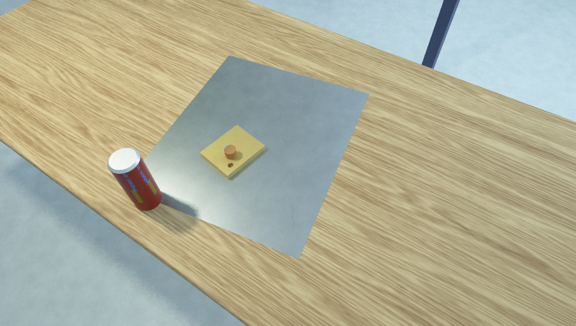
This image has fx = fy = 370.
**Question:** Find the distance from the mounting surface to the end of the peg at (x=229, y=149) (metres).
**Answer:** 0.018 meters.

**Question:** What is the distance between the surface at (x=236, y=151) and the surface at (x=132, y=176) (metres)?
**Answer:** 0.221 meters.

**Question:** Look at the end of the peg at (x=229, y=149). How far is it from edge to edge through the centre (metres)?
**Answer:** 0.024 meters.

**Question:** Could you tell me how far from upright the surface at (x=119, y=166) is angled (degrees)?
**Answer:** 89 degrees.

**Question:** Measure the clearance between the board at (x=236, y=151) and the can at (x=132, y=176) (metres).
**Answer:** 0.109 meters.

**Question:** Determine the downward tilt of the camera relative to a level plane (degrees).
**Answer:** 54 degrees.

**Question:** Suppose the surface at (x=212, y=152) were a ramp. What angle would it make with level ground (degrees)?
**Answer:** 0 degrees.

